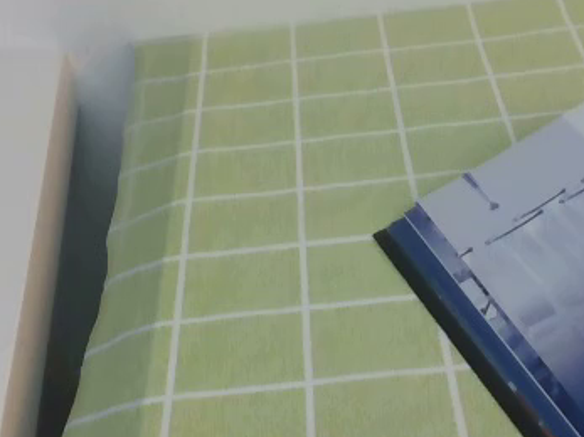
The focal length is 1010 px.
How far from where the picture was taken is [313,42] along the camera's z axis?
2.089 feet

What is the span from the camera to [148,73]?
0.63 metres

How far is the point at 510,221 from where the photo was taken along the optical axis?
1.443ft

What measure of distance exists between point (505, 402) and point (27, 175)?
306mm

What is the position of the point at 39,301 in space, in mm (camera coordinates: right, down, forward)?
(-120, 40, 491)

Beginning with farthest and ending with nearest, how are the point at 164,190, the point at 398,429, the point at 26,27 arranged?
the point at 26,27 > the point at 164,190 > the point at 398,429

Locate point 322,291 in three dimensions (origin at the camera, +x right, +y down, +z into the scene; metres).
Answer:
(0.013, 0.031, 0.425)

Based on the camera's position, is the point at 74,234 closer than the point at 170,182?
No

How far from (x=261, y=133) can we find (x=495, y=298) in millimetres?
191

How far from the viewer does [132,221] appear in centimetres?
49.4

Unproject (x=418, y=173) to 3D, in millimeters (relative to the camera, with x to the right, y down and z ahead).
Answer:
(61, -22, 492)

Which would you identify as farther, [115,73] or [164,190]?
[115,73]

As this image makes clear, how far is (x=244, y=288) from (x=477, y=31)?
0.27m

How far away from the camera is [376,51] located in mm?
618

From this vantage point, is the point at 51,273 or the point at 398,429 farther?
the point at 51,273

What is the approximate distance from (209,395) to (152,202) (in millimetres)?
149

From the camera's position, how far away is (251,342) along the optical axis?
0.40m

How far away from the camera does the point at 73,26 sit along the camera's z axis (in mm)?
667

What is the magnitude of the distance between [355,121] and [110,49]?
0.684 ft

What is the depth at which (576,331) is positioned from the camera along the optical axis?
1.221 feet

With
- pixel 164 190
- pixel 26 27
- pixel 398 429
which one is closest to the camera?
pixel 398 429

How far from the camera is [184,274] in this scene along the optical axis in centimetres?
44.8

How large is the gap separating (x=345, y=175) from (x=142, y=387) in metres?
0.16
